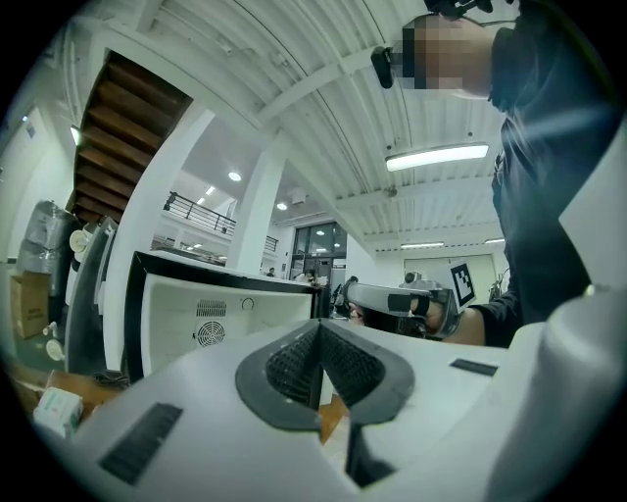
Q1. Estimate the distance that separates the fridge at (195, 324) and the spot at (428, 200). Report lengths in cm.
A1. 338.7 centimetres

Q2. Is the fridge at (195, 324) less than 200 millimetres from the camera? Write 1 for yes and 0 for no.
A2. 0

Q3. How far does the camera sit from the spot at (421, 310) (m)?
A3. 0.149 metres

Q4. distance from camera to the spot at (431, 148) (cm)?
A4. 112.6 centimetres

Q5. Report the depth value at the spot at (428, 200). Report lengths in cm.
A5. 234.1 centimetres

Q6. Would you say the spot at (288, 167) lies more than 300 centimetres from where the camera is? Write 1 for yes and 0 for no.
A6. 0

